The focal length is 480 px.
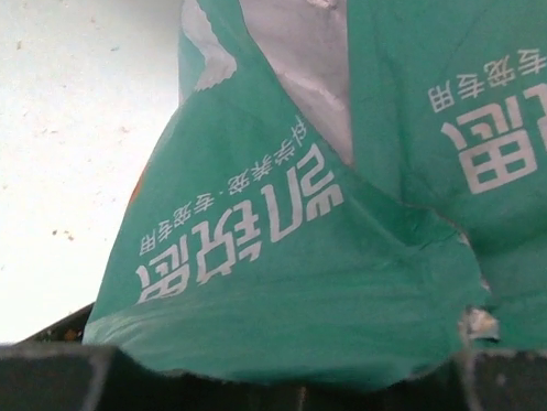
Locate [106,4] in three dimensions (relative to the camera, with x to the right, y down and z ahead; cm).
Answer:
(-9.1, -11.0, 26.3)

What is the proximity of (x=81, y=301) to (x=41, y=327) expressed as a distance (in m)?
0.027

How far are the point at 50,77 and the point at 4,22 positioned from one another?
0.032m

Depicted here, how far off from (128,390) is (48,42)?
0.836ft

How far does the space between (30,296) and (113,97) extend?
0.419ft

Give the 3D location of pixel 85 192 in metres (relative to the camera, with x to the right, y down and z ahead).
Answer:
(-0.112, -0.008, 0.289)

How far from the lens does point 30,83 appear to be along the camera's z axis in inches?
9.94

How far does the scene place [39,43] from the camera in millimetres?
249

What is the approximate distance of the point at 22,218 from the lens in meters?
0.271

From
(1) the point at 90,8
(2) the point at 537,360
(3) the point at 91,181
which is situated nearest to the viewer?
(2) the point at 537,360

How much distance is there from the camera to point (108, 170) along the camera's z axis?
0.294 metres

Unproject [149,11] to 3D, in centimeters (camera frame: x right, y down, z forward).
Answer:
(-7.2, -11.3, 27.9)

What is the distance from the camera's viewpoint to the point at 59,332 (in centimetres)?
31.2

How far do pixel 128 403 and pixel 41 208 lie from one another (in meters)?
0.263

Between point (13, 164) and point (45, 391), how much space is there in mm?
259

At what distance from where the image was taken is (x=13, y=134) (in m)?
0.255

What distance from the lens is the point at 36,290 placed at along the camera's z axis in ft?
0.949

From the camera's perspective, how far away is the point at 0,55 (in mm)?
240

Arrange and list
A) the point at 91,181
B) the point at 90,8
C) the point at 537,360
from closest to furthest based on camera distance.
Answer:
the point at 537,360 → the point at 90,8 → the point at 91,181

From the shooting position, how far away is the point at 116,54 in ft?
0.902

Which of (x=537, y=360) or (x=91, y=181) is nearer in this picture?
(x=537, y=360)

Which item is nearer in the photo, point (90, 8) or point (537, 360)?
point (537, 360)

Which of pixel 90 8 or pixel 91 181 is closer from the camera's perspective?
pixel 90 8
